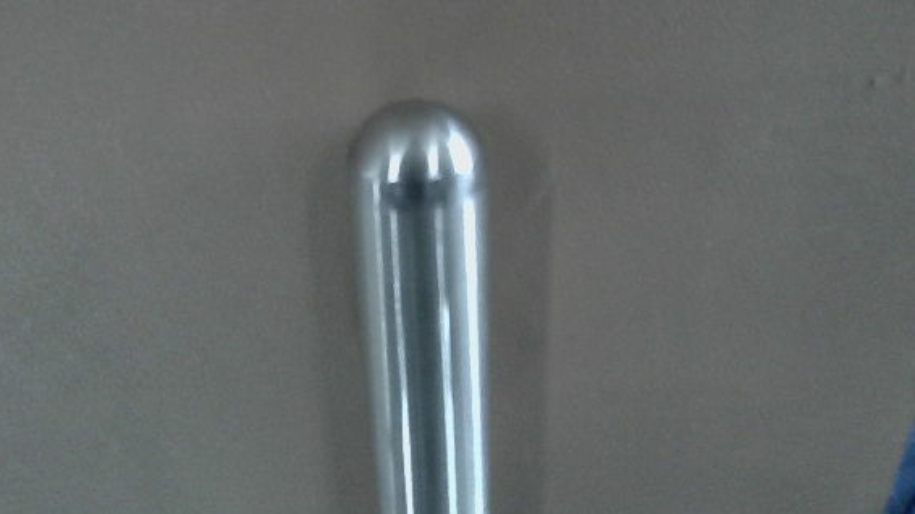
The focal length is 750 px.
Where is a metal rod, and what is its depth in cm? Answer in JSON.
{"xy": [417, 170], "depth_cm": 13.8}
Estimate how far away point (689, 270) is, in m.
0.156
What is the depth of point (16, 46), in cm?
13.1
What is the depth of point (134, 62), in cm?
13.2
